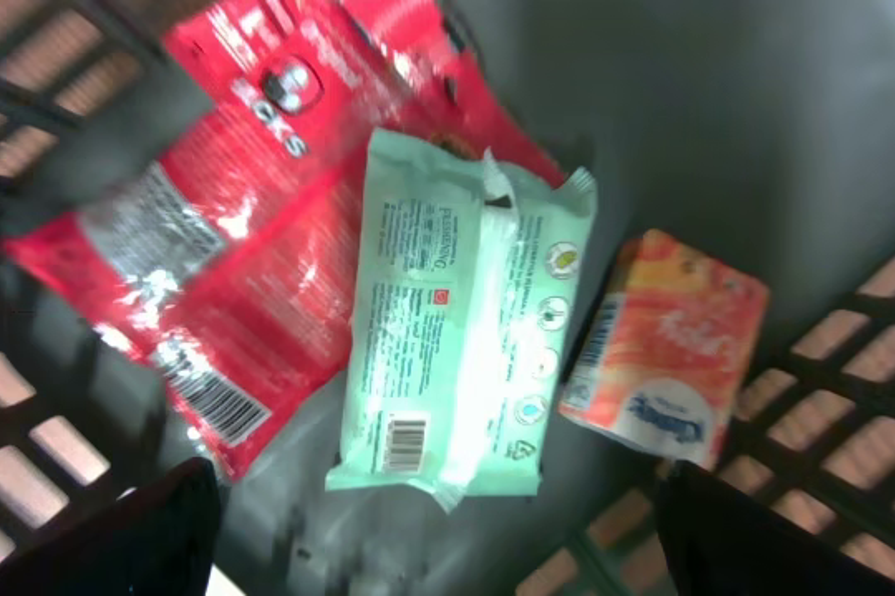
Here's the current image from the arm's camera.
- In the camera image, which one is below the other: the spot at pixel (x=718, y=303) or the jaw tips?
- The jaw tips.
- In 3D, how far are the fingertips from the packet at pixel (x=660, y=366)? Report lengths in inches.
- Approx. 4.9 inches.
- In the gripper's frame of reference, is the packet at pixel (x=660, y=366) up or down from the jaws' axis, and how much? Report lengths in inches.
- 1.3 inches down.
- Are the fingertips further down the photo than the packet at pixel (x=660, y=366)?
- Yes.
